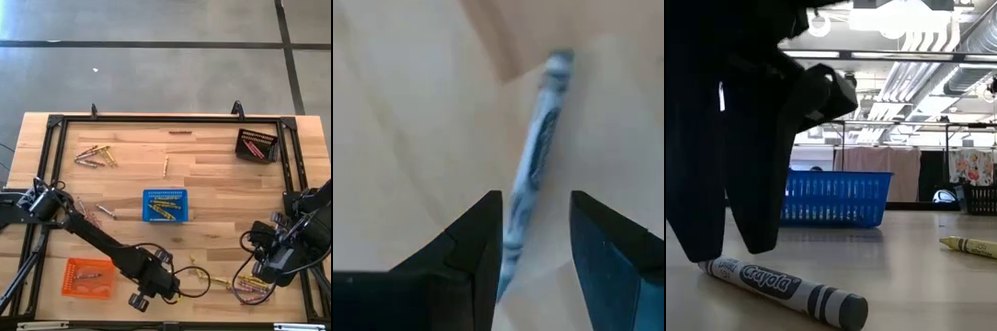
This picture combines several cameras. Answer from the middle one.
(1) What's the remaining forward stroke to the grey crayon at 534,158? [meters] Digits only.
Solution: 0.015
